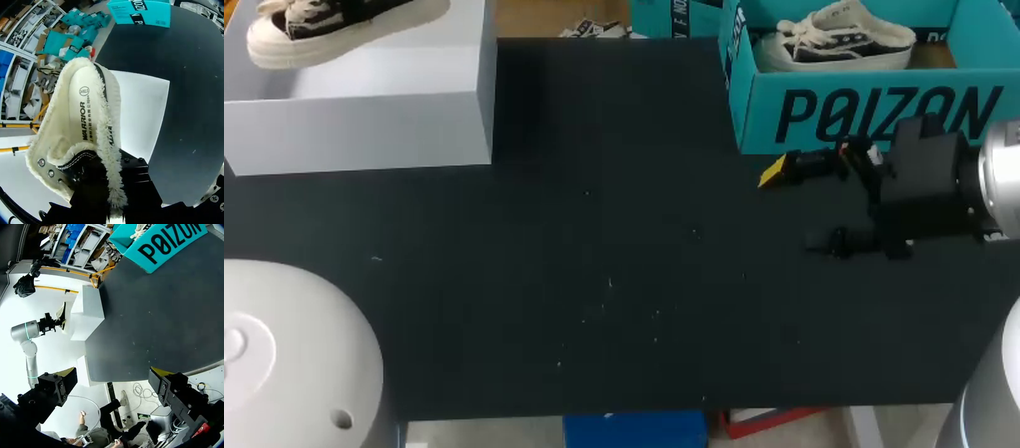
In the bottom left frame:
lens-to-spot at (171, 365) distance: 0.9 feet
closer to viewer the spot at (35, 339) vs the spot at (70, 296): the spot at (35, 339)
greater camera distance (the spot at (52, 356), the spot at (92, 333)): the spot at (52, 356)
camera range to the spot at (171, 349): 0.9 feet
lens-to-spot at (39, 278) distance: 5.0 feet
